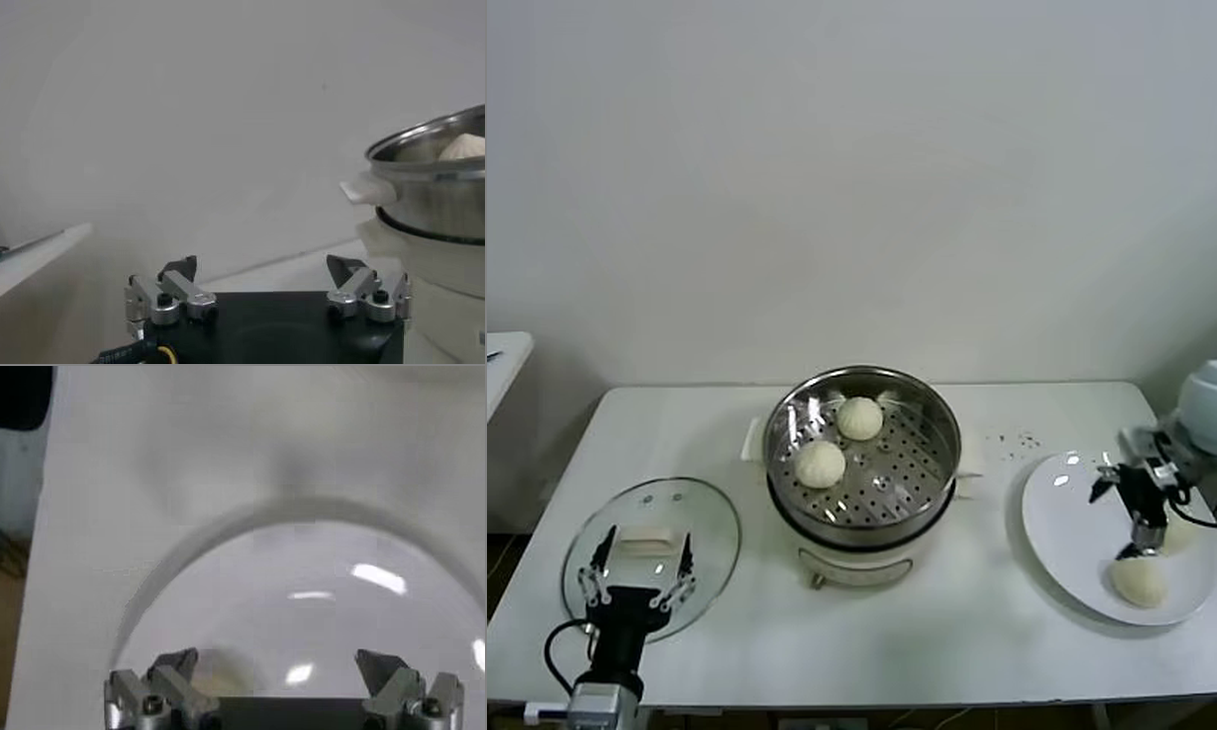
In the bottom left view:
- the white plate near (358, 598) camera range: 33.1 cm
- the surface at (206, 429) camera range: 34.6 cm
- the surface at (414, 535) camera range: 34.1 cm
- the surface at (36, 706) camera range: 32.7 cm
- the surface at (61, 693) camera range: 32.8 cm
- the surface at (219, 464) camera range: 34.4 cm
